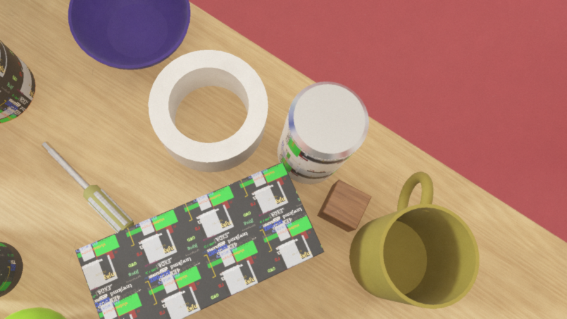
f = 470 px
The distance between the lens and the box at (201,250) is 40.2 centimetres.
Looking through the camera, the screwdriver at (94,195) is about 44.7 centimetres away.
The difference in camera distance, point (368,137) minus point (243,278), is 10.3 centimetres.
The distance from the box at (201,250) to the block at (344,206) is 14.0 centimetres.
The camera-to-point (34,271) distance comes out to 44.3 centimetres.
